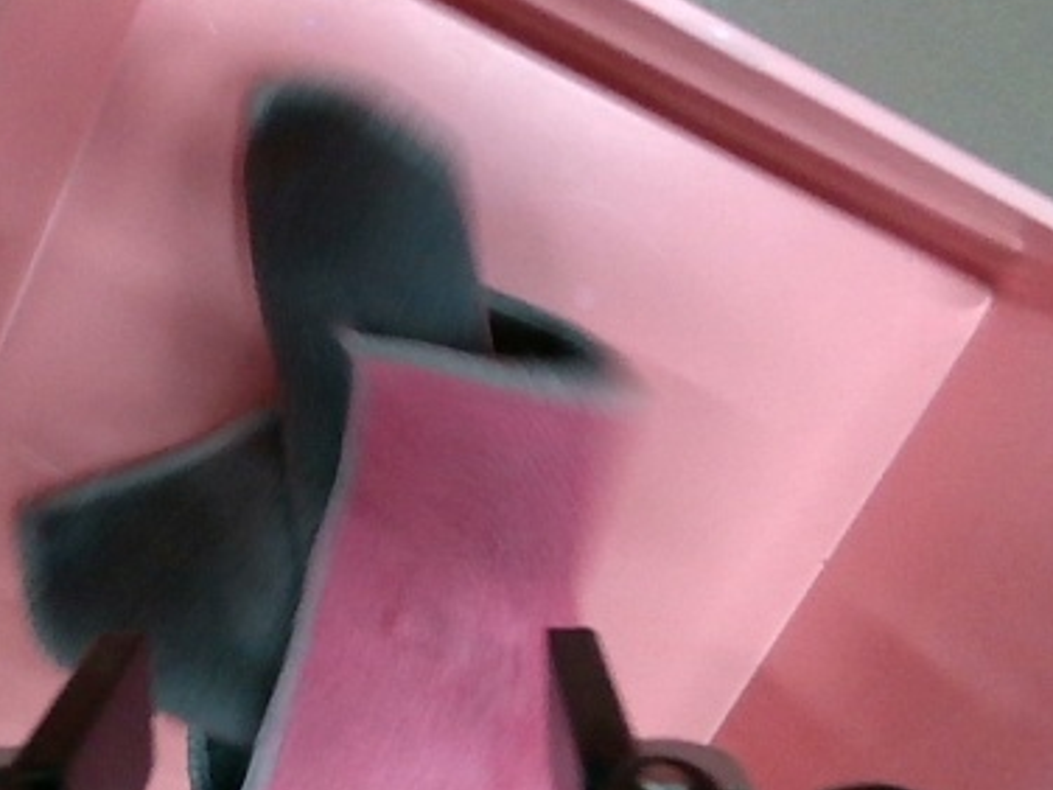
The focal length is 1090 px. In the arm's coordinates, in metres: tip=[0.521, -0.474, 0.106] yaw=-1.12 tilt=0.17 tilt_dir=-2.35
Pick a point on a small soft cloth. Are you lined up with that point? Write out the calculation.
Small soft cloth: at (343, 570)
Going straight down, the gripper lands at: (348, 482)
Offset right in the image ≈ -0.002 m
Offset up in the image ≈ -0.020 m
Image right, in the arm's axes = (cos(yaw), sin(yaw)) = (cos(-1.12), sin(-1.12)) = (0.436, -0.900)
Image up, in the arm's axes = (-sin(yaw), cos(yaw)) = (0.900, 0.436)
Move = offset right · image right + offset up · image up = -0.002 · (0.436, -0.900) + (-0.020) · (0.900, 0.436) = (-0.019, -0.007) m
Target = tip + move = (0.521, -0.474) + (-0.019, -0.007) = (0.502, -0.481) m
Distance to move = √((-0.019)² + (-0.007)²) = 0.02025 m
Lined up (within 0.02 m)? 0.02025 ≥ 0.02, so no
